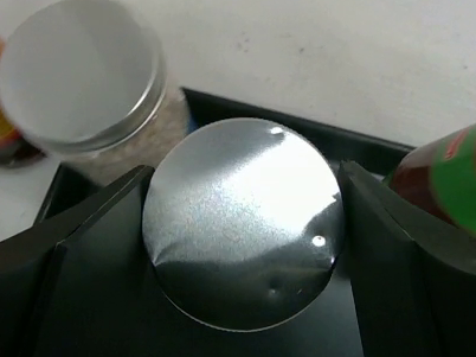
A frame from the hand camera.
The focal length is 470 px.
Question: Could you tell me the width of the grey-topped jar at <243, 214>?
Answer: 5.5 cm

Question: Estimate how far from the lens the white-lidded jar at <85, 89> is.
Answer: 15.9 cm

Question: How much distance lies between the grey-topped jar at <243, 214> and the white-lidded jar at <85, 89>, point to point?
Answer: 7.4 cm

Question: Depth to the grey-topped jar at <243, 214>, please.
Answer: 12.5 cm

